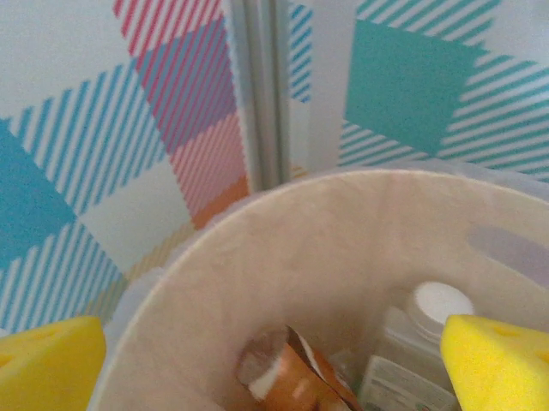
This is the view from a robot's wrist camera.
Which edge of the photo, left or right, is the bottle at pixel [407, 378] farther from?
left
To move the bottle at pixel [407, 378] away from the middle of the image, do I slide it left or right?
right
